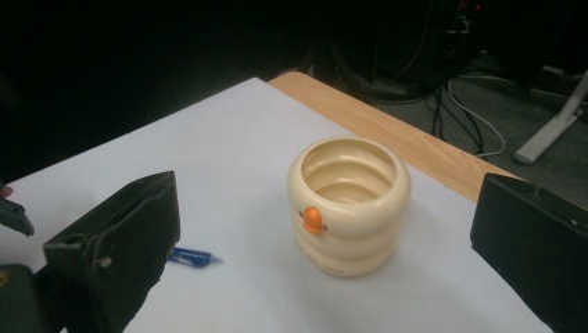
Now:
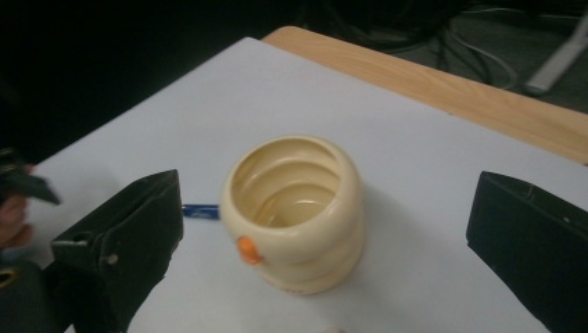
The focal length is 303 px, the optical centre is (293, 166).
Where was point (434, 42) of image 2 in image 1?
[432, 99]
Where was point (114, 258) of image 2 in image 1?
on the gripper
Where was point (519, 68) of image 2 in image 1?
[509, 136]
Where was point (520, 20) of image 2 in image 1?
[512, 90]
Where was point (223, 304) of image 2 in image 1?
out of view
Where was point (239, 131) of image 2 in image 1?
[233, 173]
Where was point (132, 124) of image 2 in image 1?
[125, 149]
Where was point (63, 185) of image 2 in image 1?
[40, 205]
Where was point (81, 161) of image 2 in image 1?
[64, 181]
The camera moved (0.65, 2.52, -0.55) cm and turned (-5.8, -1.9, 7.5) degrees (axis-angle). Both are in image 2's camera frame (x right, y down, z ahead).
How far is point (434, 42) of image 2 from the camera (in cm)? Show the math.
In image 1: (432, 99)
Lens distortion: small
Corrected for the turn = (432, 99) rotated by (5.8, 1.9, -7.5) degrees = (436, 45)
Disparity in y = 45 − 42 = 3 px, too small to triangulate
Depth by eye ≈ 154.5 cm
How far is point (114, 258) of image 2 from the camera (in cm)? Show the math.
In image 1: it moves with the camera, so can't triangulate
Depth by eye ≈ 6.1 cm
